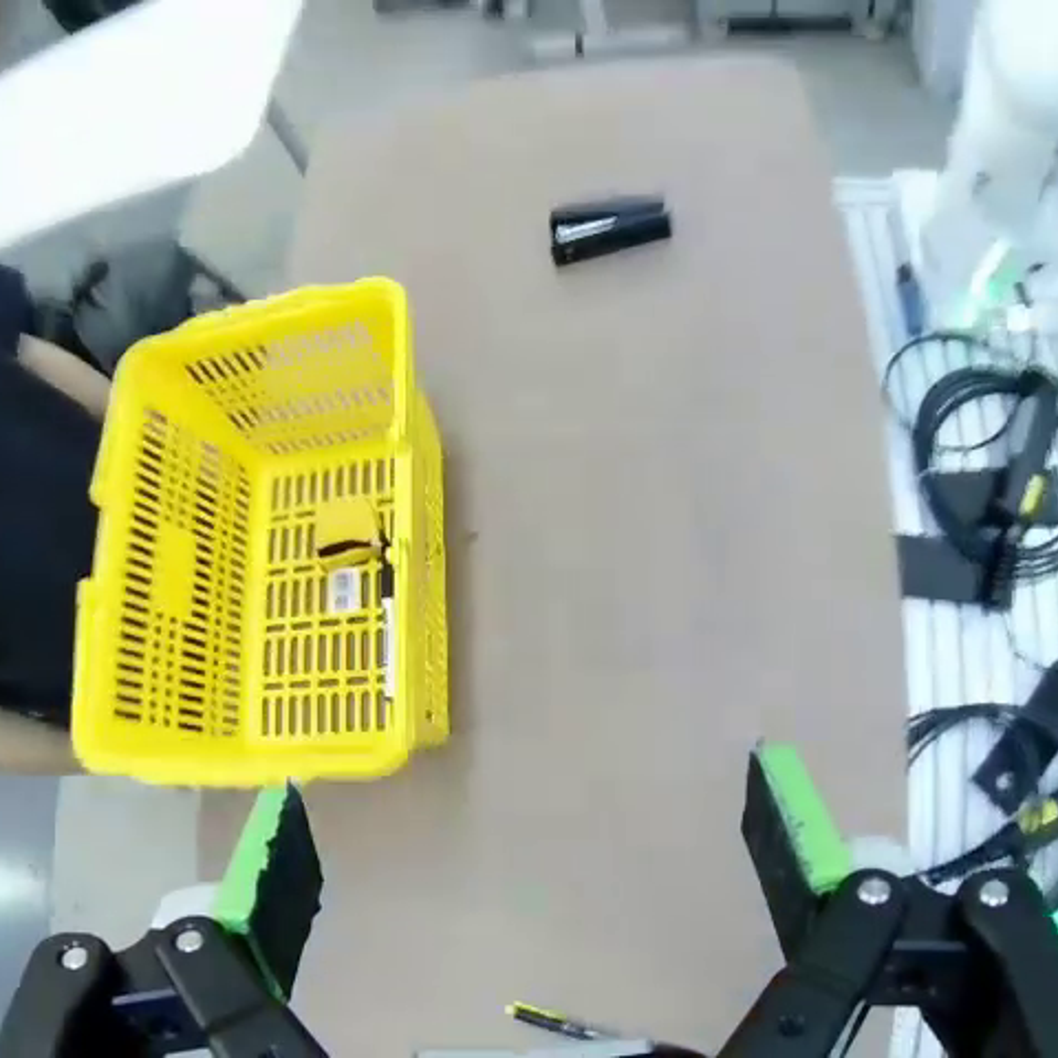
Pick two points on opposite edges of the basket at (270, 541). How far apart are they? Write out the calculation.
Real size ≈ 27.5 cm
Opposite edges: (98, 537), (444, 529)
Size in pixels = √((444 − 98)² + (537 − 529)²) = 346 px
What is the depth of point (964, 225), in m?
0.70
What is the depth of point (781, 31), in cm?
180.2
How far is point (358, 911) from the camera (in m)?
0.61
